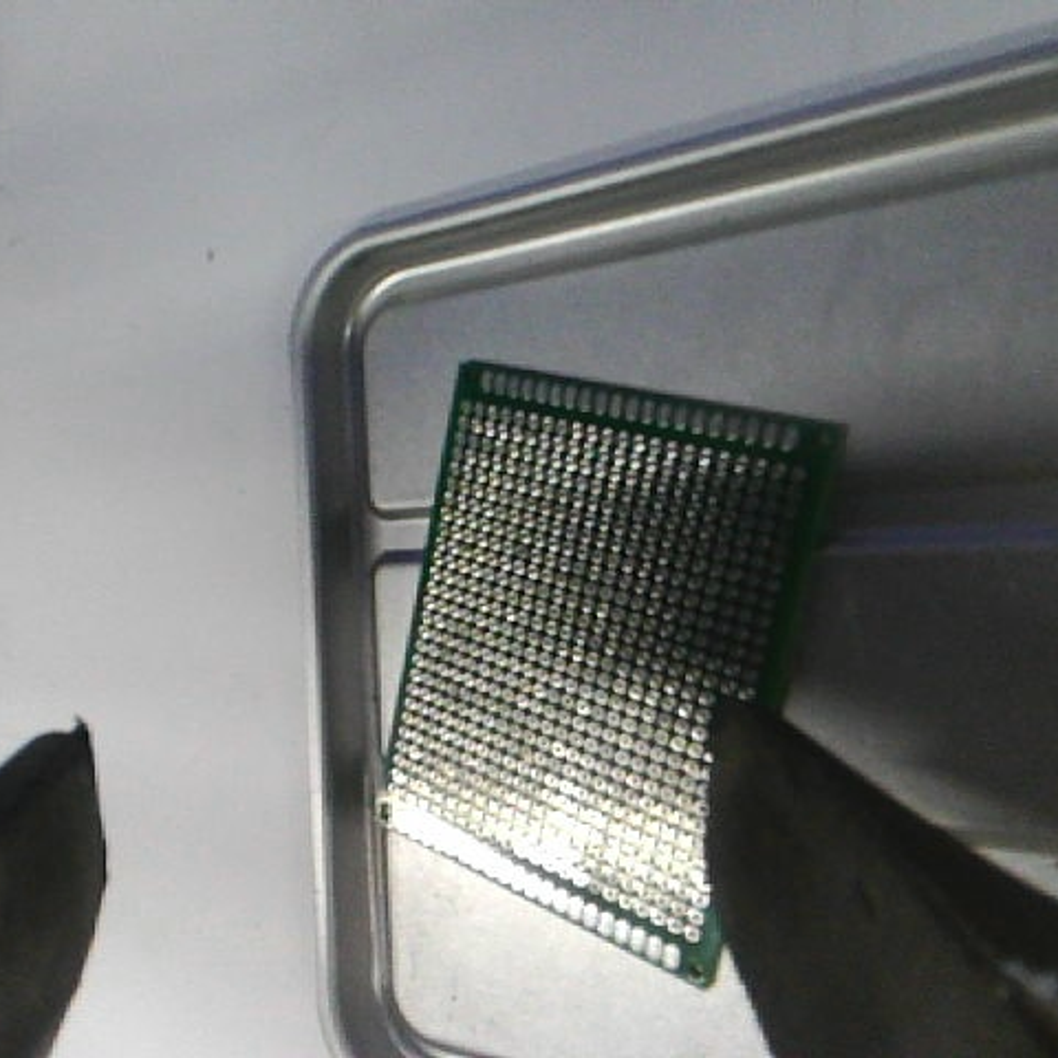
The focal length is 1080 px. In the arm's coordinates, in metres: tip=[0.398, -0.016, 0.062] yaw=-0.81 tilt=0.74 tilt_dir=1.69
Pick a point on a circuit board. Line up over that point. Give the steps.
Circuit board: pixel (624, 534)
Going straight down, the gripper lands at: (619, 734)
Offset right in the image ≈ 0.003 m
Offset up in the image ≈ 0.029 m
Image right, in the arm's axes = (cos(yaw), sin(yaw)) = (cos(-0.81), sin(-0.81)) = (0.689, -0.724)
Image up, in the arm's axes = (-sin(yaw), cos(yaw)) = (0.724, 0.689)
Move = offset right · image right + offset up · image up = 0.003 · (0.689, -0.724) + 0.029 · (0.724, 0.689) = (0.023, 0.018) m
Target = tip + move = (0.398, -0.016) + (0.023, 0.018) = (0.421, 0.002) m
Distance to move = √(0.023² + 0.018²) = 0.029 m
Already lined up (within 0.02 m)? 0.029 ≥ 0.02, so no
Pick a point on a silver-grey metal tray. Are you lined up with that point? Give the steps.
Silver-grey metal tray: pixel (869, 263)
Going straight down, the gripper lands at: (619, 734)
Offset right in the image ≈ 0.037 m
Offset up in the image ≈ 0.063 m
Image right, in the arm's axes = (cos(yaw), sin(yaw)) = (cos(-0.81), sin(-0.81)) = (0.689, -0.724)
Image up, in the arm's axes = (-sin(yaw), cos(yaw)) = (0.724, 0.689)
Move = offset right · image right + offset up · image up = 0.037 · (0.689, -0.724) + 0.063 · (0.724, 0.689) = (0.071, 0.017) m
Target = tip + move = (0.398, -0.016) + (0.071, 0.017) = (0.469, 0.001) m
Distance to move = √(0.071² + 0.017²) = 0.073 m
Lined up (within 0.02 m)? 0.073 ≥ 0.02, so no
